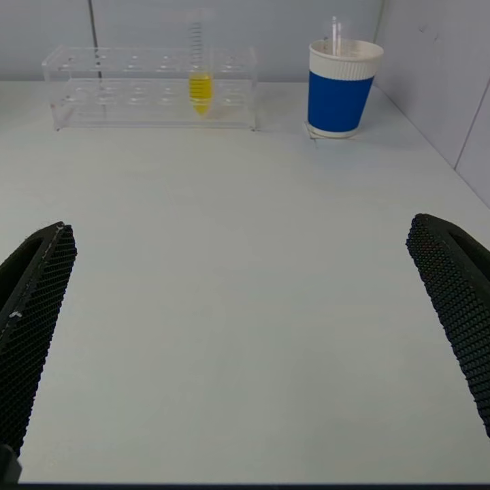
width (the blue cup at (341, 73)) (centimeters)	6
